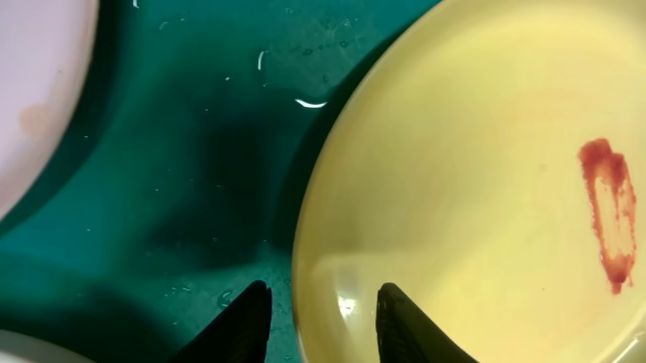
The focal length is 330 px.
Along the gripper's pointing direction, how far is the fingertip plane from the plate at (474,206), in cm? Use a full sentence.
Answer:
Along where the gripper points, the separation between its tips and the plate at (474,206) is 3.1 cm.
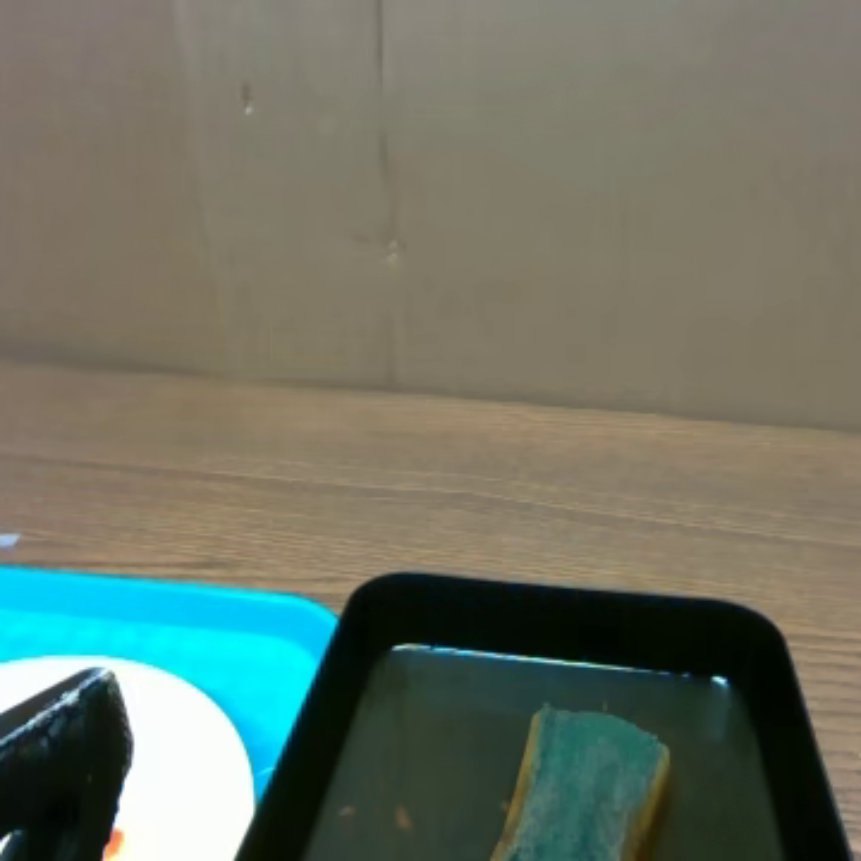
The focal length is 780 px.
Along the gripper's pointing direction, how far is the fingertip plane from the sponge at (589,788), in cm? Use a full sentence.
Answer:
Along where the gripper points, the separation between its tips and the sponge at (589,788) is 12.1 cm.
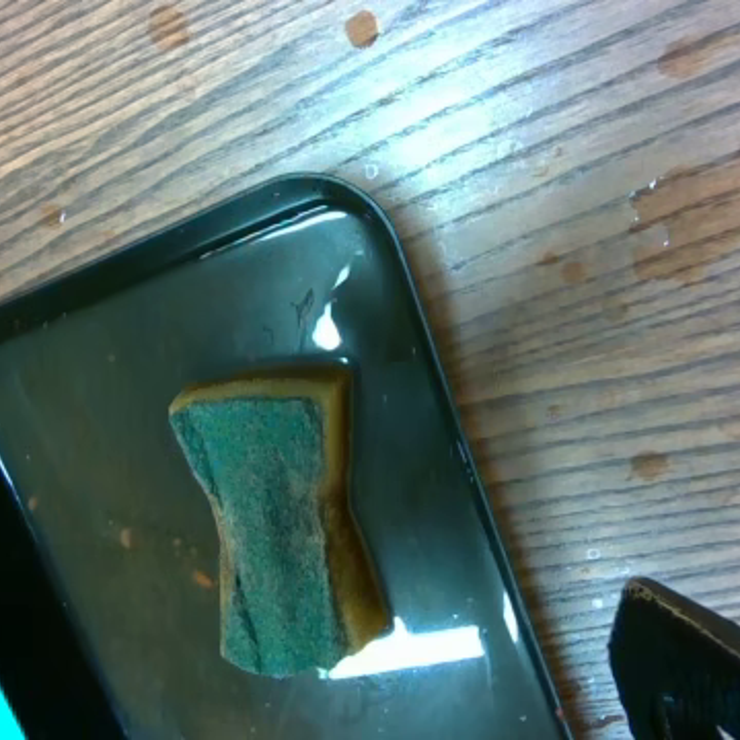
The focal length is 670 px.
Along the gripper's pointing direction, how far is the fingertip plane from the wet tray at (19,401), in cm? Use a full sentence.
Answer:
Along where the gripper points, the separation between its tips and the wet tray at (19,401) is 15.1 cm.
